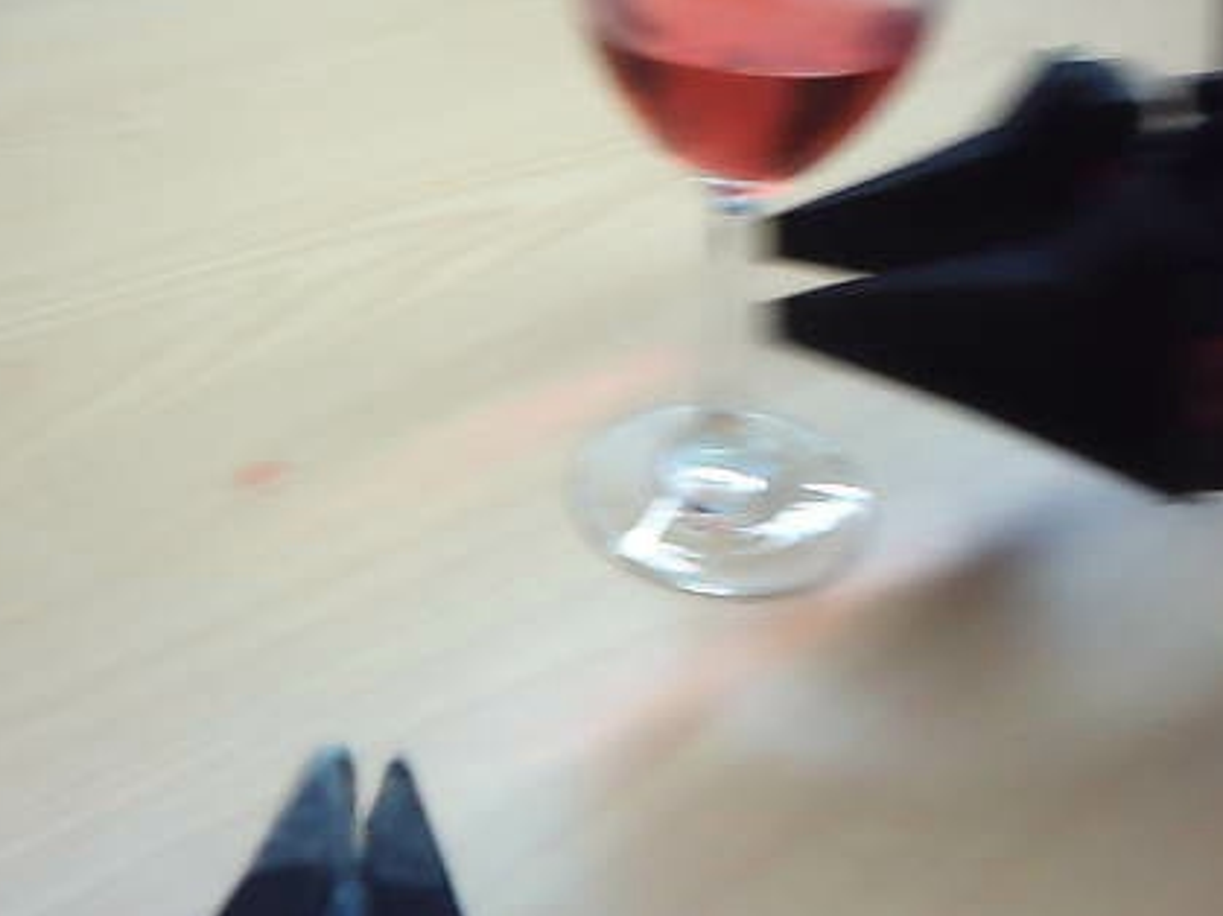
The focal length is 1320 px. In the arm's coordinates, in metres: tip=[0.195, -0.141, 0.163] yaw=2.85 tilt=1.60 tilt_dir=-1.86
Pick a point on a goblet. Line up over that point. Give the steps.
Goblet: pixel (760, 71)
Where the gripper would land: below the image
Offset right in the image ≈ 0.055 m
Offset up in the image ≈ 0.160 m
Image right, in the arm's axes = (cos(yaw), sin(yaw)) = (cos(2.85), sin(2.85)) = (-0.958, 0.287)
Image up, in the arm's axes = (-sin(yaw), cos(yaw)) = (-0.287, -0.958)
Move = offset right * image right + offset up * image up = 0.055 * (-0.958, 0.287) + 0.160 * (-0.287, -0.958) = (-0.099, -0.137) m
Target = tip + move = (0.195, -0.141) + (-0.099, -0.137) = (0.096, -0.278) m
Distance to move = sqrt((-0.099)^2 + (-0.137)^2) = 0.169 m
Already lined up (within 0.02 m)? 0.169 >= 0.02, so no
